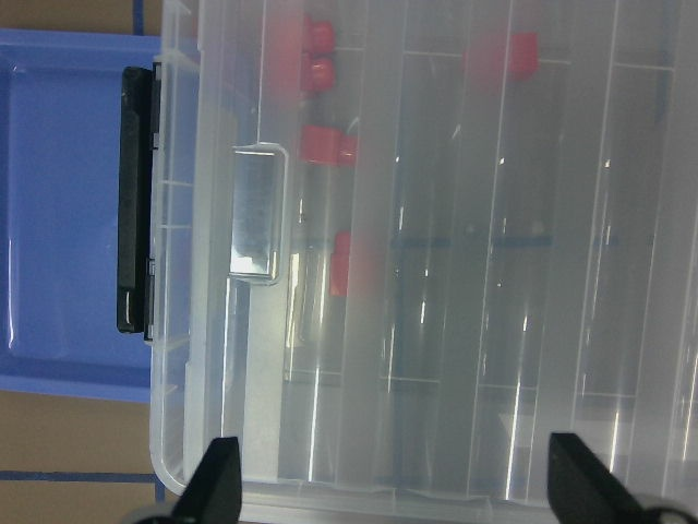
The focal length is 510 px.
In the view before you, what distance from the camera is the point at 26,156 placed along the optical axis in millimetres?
477

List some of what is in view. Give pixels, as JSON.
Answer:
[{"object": "lid", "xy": [326, 145]}]

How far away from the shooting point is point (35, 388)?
1.589ft

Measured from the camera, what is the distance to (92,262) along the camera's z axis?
48.4 cm

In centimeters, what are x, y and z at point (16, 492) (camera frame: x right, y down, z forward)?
(-34.3, 23.4, 51.4)

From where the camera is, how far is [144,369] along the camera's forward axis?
0.494m

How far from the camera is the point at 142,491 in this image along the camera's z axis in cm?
50.9

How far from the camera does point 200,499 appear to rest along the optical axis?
4.47 inches

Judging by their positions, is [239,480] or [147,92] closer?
[239,480]

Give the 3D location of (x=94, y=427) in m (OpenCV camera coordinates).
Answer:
(-0.256, 0.163, 0.503)

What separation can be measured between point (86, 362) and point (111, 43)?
300 mm

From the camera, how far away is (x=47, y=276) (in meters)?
0.487

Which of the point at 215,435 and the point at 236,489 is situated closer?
the point at 236,489

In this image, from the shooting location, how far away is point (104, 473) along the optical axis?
509 mm

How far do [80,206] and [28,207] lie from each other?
0.050 m

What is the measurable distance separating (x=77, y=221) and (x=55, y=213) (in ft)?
0.076

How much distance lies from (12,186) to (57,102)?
0.298 feet

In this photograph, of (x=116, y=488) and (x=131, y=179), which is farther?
(x=116, y=488)
